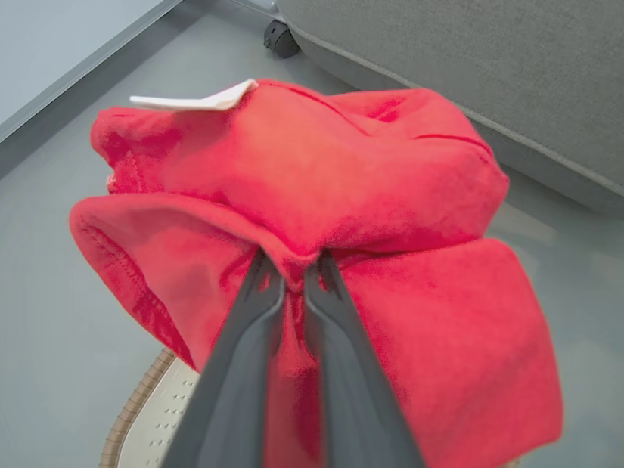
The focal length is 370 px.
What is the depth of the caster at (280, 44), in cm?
61.7
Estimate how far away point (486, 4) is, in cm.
31.4
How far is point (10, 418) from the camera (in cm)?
42.0
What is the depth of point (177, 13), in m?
0.700
